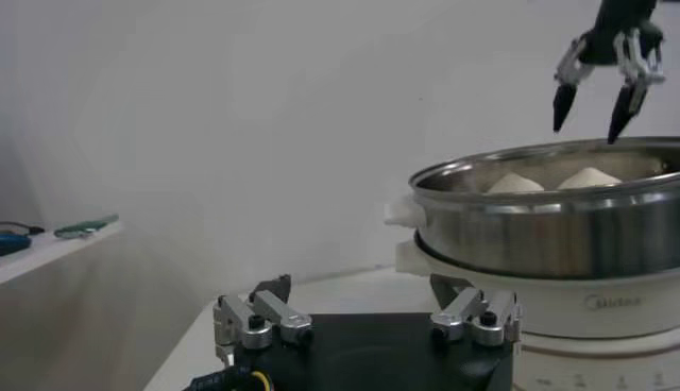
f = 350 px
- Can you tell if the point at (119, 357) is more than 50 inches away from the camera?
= No
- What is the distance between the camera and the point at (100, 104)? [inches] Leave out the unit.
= 25.8
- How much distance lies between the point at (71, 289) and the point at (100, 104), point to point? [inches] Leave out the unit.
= 15.3
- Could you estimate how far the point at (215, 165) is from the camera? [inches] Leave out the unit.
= 26.8
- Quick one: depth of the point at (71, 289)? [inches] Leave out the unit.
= 28.4
